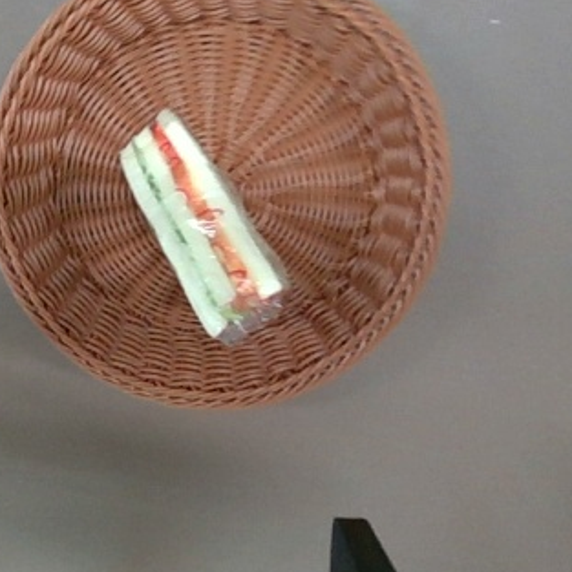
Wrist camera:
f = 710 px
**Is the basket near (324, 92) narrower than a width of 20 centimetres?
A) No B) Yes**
A

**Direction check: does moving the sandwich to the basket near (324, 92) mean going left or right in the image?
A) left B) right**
B

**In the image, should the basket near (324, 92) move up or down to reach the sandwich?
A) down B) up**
A

